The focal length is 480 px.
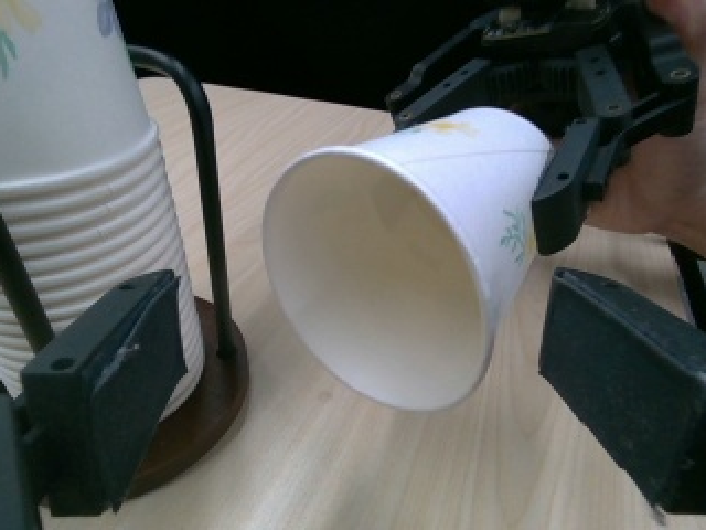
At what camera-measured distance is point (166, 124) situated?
47.1 centimetres

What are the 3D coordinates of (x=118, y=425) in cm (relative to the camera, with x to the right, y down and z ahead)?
(-3.5, 2.4, 6.7)

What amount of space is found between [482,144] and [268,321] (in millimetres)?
148

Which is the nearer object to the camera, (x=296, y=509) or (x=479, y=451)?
(x=296, y=509)

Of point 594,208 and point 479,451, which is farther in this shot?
point 594,208

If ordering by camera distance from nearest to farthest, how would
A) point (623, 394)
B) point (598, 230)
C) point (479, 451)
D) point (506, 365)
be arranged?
1. point (623, 394)
2. point (479, 451)
3. point (506, 365)
4. point (598, 230)

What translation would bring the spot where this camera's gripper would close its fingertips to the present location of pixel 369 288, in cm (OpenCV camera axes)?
(0.4, 0.0, 3.6)

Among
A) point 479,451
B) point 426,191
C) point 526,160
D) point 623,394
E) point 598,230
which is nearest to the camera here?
point 623,394

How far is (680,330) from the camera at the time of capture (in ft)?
0.235

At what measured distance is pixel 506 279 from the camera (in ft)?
0.378

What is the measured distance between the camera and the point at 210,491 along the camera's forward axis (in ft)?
0.542

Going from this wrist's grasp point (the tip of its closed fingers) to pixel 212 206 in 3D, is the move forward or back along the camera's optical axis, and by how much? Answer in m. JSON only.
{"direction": "forward", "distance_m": 0.046}

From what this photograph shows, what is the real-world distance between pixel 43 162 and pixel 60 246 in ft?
0.075

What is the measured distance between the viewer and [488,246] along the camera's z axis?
10.6 cm

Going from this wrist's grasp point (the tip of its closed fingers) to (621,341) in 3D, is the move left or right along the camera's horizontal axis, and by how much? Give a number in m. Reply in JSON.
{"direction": "right", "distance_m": 0.039}

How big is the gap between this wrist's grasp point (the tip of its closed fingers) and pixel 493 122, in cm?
7.1

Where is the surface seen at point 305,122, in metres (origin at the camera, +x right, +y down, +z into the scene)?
(-0.050, -0.148, 0.496)

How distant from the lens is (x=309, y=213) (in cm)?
13.2

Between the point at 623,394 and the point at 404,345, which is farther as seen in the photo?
the point at 404,345

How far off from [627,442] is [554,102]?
6.69 inches

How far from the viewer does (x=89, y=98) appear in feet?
0.378

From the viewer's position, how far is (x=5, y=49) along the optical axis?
9.9cm

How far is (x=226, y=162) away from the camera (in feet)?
1.315

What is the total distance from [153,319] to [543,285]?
0.819 ft

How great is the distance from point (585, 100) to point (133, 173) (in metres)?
0.149

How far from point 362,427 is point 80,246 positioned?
0.126m

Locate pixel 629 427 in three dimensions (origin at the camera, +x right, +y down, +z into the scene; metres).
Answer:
(0.040, 0.024, 0.073)
